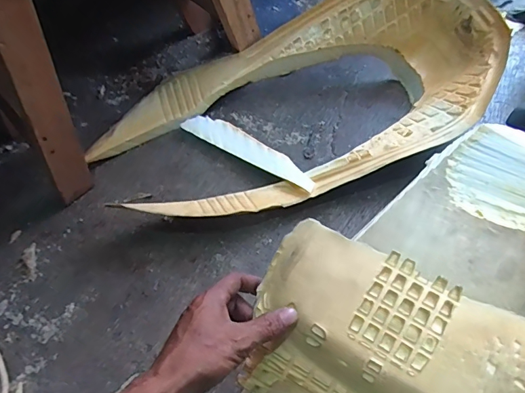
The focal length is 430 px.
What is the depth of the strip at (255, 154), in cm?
74.3
